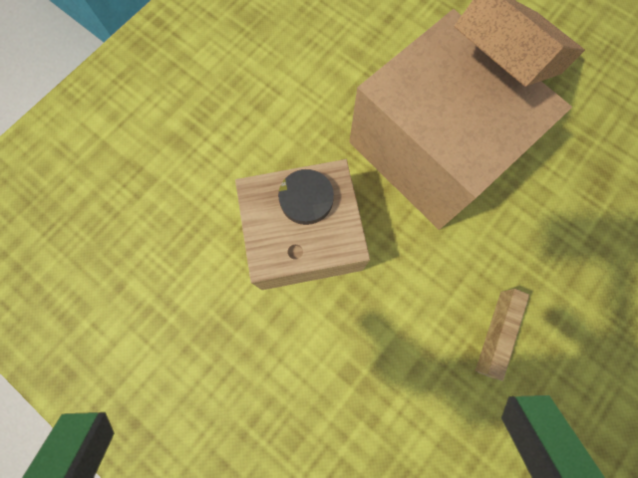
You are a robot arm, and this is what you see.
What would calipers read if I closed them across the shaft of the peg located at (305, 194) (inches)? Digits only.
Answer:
1.3
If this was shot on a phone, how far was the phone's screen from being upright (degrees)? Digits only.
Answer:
76
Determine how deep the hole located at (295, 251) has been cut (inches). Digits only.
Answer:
0.2
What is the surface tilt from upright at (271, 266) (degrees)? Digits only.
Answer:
90
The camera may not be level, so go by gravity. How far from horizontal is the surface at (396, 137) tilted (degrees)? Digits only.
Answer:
90
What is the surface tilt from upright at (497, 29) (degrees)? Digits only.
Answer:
39
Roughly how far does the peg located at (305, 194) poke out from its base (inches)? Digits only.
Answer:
0.3
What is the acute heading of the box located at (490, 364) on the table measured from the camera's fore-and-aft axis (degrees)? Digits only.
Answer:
25
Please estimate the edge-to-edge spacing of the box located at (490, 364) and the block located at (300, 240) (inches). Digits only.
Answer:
3.6
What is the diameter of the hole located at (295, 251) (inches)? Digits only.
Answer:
0.4
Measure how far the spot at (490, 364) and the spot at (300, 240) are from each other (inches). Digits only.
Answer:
5.4
